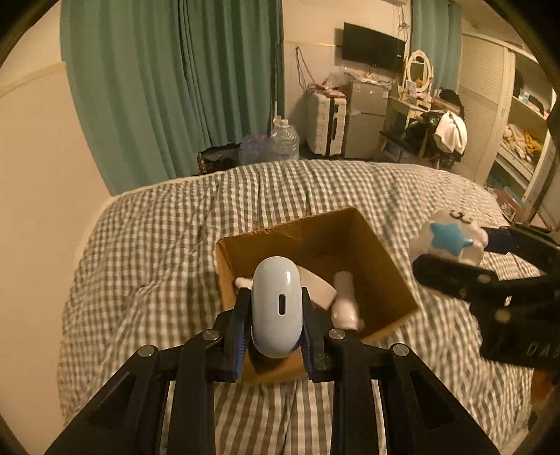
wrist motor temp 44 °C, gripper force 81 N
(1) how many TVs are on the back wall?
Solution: just one
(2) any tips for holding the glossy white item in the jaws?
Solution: Grip it gently but firmly, since its smooth curved surface could slip.
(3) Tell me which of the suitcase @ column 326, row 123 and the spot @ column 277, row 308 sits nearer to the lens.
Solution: the spot @ column 277, row 308
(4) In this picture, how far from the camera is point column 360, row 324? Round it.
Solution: approximately 27 cm
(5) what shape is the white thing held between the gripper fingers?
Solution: It's a smooth, elongated oval.
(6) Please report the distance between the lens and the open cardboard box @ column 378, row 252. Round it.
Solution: approximately 27 cm
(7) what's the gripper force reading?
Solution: 81 N
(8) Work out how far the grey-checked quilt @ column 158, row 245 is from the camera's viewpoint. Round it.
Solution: approximately 39 cm
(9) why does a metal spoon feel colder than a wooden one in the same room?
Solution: Metal conducts heat away from your hand faster than wood does.
